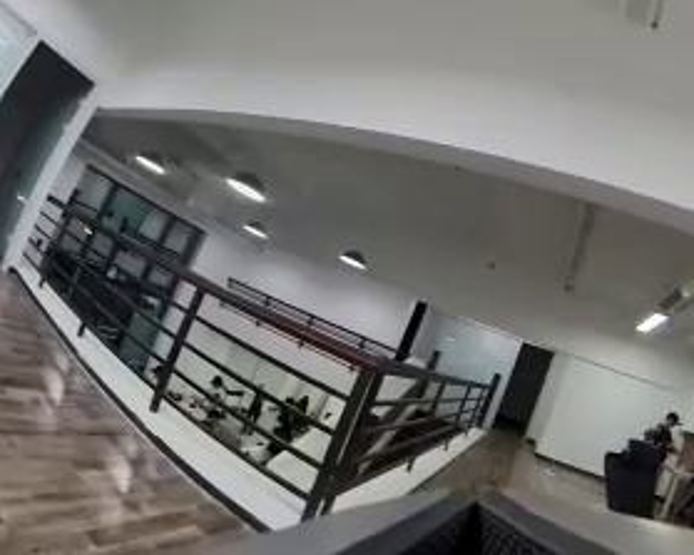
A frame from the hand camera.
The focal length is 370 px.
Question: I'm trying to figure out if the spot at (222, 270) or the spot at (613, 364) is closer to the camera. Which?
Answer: spot at (613, 364)

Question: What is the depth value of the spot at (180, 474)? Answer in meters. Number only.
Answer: 1.86

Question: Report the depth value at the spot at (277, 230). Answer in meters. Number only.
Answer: 7.95

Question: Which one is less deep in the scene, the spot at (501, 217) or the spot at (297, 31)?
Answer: spot at (297, 31)

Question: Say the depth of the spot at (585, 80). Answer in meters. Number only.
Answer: 1.61

